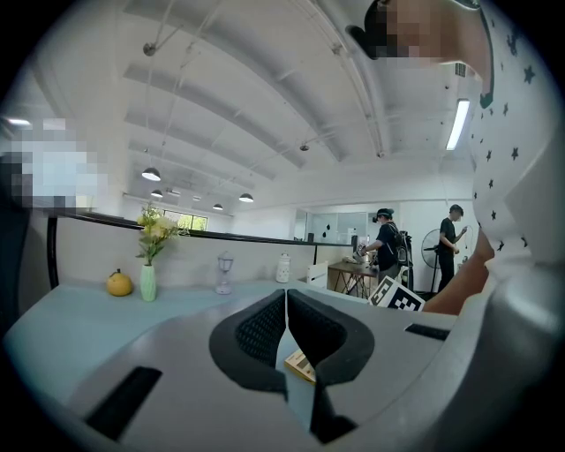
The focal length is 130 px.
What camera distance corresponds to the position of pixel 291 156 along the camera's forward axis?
13.594 feet

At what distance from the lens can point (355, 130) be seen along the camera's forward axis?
8.362 ft

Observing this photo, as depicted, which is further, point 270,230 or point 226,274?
point 270,230

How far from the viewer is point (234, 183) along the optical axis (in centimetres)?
548.1

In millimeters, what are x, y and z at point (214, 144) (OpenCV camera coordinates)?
(-2160, -2527, 3575)

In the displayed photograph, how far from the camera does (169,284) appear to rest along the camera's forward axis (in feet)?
1.493

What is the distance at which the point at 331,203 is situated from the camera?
153.86 inches

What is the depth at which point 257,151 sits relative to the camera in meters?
3.974

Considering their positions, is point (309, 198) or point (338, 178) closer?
point (338, 178)

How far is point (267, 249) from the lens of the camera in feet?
2.901

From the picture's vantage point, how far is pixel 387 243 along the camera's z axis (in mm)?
1251

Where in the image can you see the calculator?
(300, 365)

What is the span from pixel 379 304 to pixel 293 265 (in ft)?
3.130

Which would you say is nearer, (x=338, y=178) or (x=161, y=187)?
(x=338, y=178)

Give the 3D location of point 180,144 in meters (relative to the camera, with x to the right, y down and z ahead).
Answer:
(-3.230, -2.514, 3.199)

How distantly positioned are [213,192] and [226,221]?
4.831 ft

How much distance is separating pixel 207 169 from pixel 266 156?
248.6cm

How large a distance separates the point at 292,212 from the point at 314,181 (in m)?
1.358
